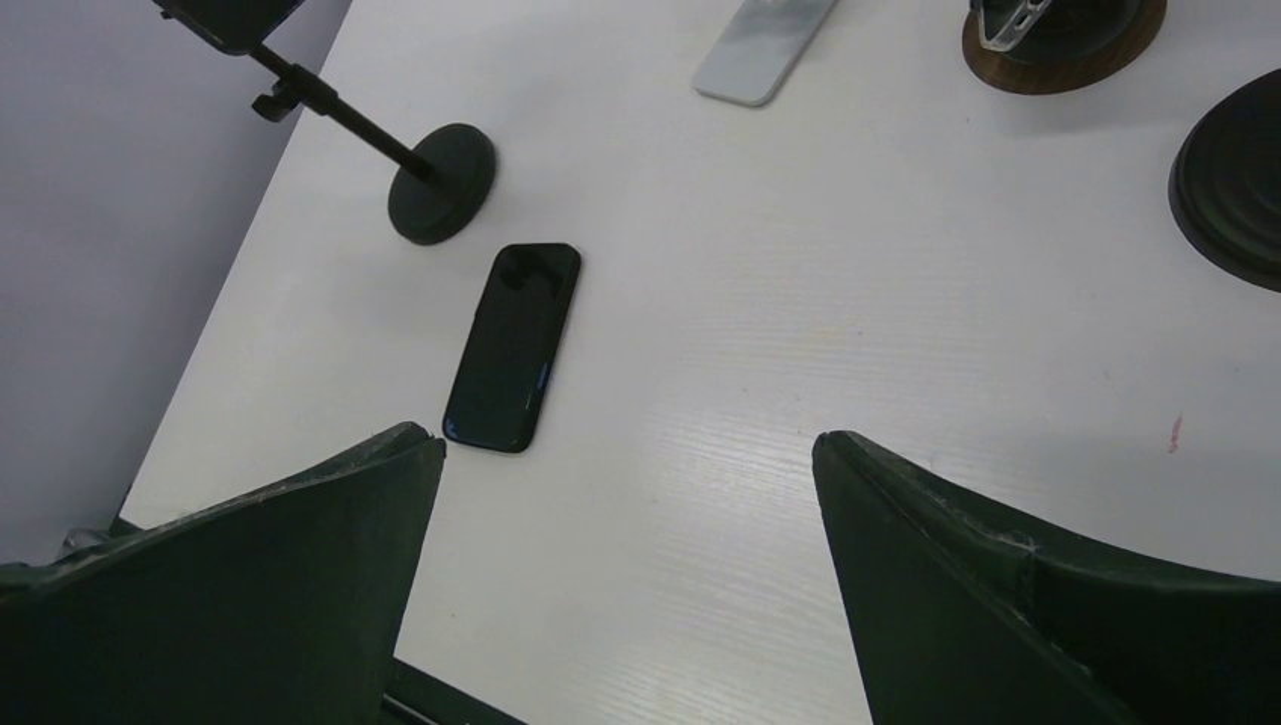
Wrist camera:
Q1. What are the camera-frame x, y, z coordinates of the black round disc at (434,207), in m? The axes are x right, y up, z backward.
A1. (-0.167, 0.126, -0.539)

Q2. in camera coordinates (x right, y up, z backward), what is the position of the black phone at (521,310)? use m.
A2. (-0.080, 0.034, -0.460)

